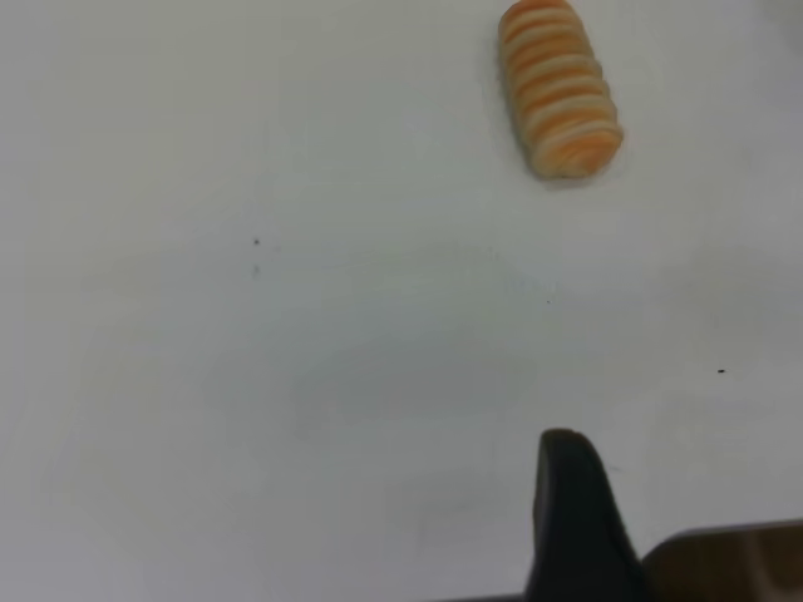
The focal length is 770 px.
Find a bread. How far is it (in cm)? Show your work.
Location: (558, 93)
Opposite edges: (512, 104), (601, 70)
Size in pixels = √((601 - 512)² + (104 - 70)²) = 95 px
Real size ≈ 6.3 cm
Distance from the camera = focal length × real size / size in pixels = 770 × 6.3 / 95 = 51.1 cm
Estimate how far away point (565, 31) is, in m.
0.537
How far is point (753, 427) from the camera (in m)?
0.447
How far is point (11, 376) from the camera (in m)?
0.472
